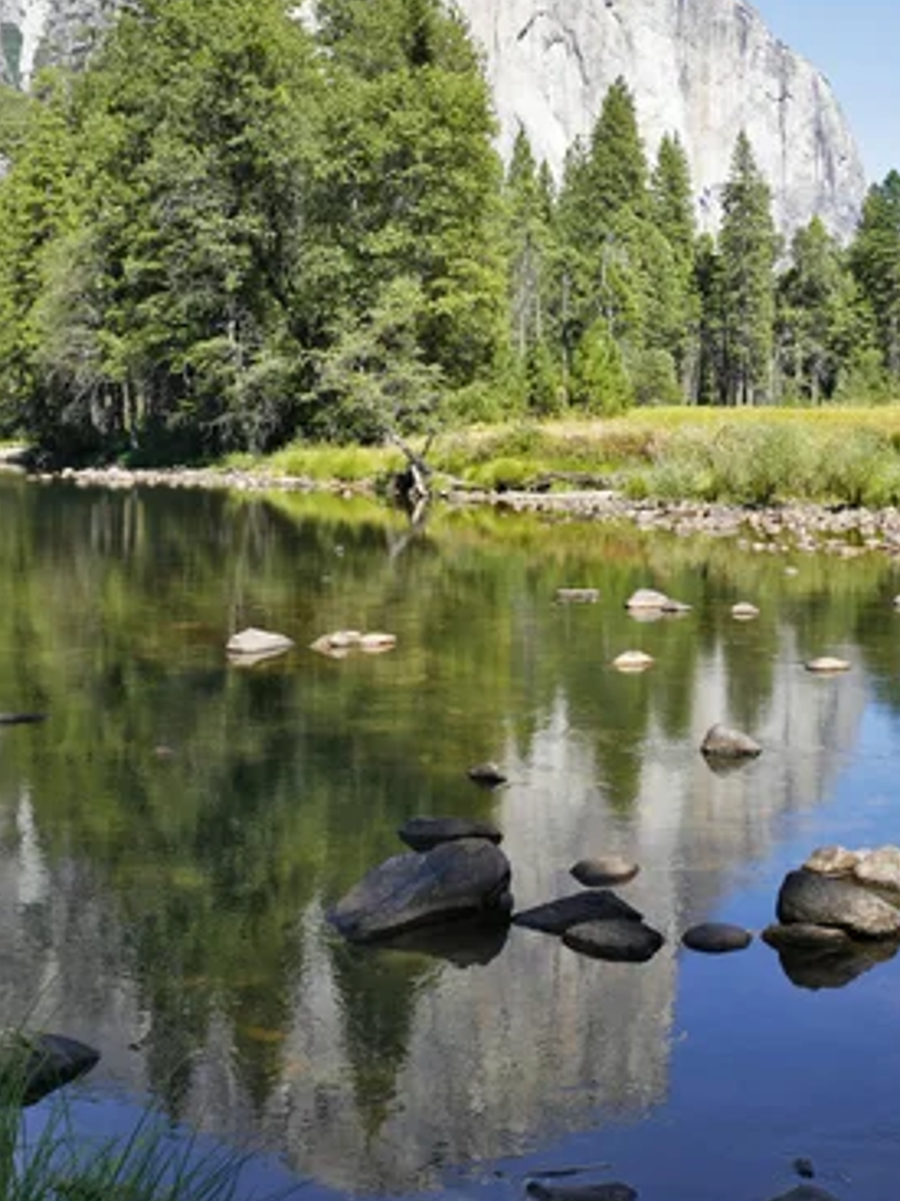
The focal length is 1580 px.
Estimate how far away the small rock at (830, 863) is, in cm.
953.9
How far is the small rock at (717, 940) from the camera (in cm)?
851.6
